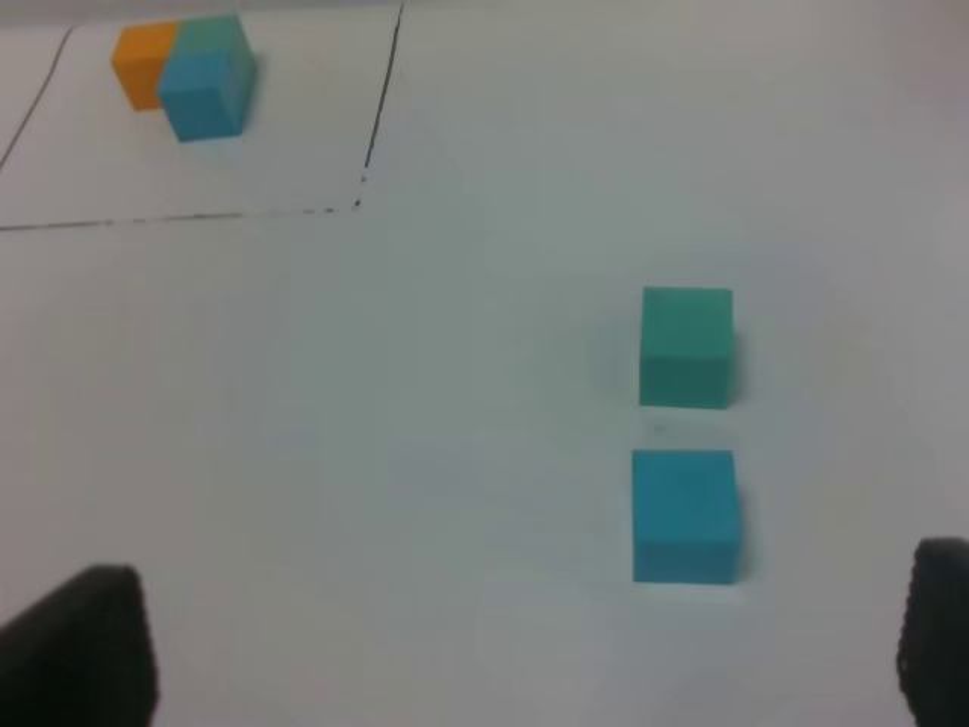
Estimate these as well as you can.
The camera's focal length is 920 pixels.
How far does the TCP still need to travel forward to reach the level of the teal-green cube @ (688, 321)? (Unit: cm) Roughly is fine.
28 cm
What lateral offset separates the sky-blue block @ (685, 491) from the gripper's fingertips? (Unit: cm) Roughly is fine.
right 8 cm
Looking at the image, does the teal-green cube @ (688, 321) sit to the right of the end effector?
yes
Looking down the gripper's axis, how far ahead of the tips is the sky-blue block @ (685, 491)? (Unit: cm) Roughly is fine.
21 cm
